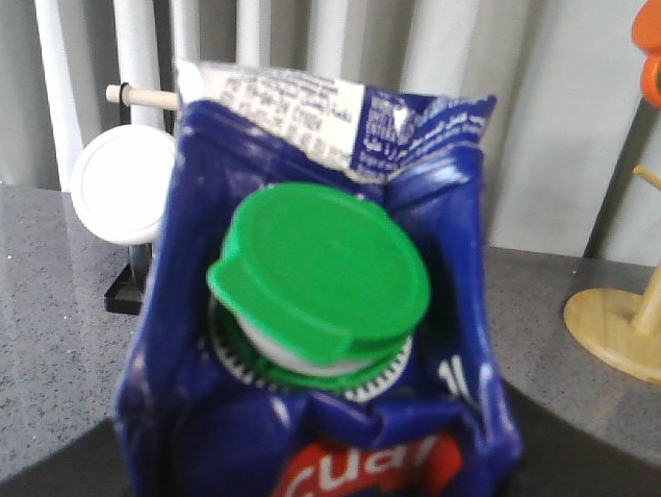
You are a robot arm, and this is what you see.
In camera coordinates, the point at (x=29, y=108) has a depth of 23 in.
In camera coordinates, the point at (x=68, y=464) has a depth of 3 in.
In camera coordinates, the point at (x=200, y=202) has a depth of 3 in.
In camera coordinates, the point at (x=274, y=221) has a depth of 3 in.
